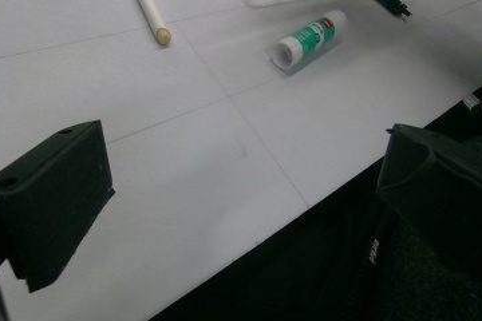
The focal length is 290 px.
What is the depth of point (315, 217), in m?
0.221
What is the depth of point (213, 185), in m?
0.199
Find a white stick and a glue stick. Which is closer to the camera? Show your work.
White stick: pixel (162, 35), depth ≈ 23.7 cm
Glue stick: pixel (312, 36), depth ≈ 26.4 cm
Compare the depths: 23.7 < 26.4
Closer: white stick
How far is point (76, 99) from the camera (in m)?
0.201
